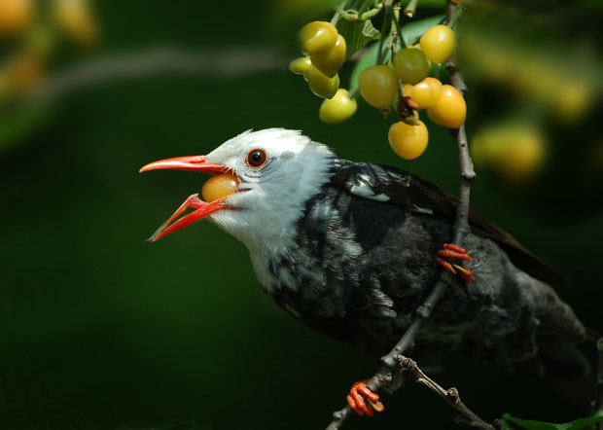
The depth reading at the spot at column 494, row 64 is 10.6 inches.
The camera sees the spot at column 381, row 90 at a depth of 8.7 inches.
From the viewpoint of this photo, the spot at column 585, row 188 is 11.2 inches away.
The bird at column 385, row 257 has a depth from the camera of 11.2 inches.
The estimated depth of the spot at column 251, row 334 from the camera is 12.4 inches.
